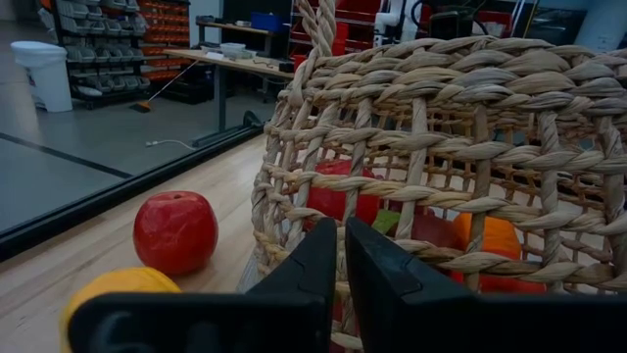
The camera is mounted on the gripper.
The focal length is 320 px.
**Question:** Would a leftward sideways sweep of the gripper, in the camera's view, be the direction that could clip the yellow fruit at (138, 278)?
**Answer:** yes

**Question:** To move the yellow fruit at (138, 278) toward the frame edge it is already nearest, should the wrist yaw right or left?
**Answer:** right

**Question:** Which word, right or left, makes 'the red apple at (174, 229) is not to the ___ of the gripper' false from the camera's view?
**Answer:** left

